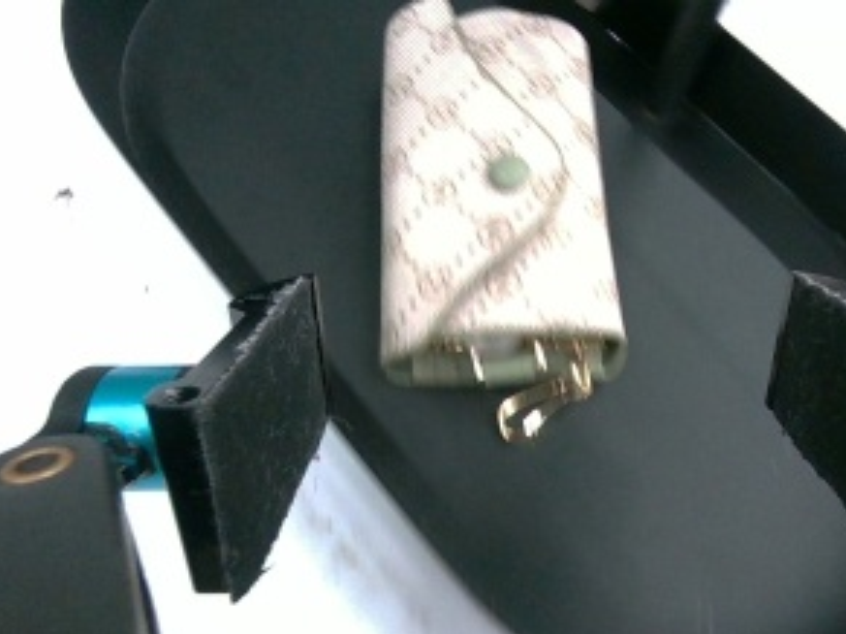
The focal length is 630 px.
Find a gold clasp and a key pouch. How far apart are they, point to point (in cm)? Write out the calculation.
Gold clasp: pixel (542, 402), depth ~ 16.8 cm
Key pouch: pixel (495, 205), depth ~ 15.2 cm
Difference across the image ~ 5.0 cm
Depth difference = 16.8 - 15.2 = 1.6 cm
Straight-line distance = sqrt(difference across the image**2 + depth difference**2) = sqrt(5.0**2 + 1.6**2) = 5.2 cm
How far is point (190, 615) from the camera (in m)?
0.146
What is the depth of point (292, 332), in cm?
9.4
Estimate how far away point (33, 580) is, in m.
0.051
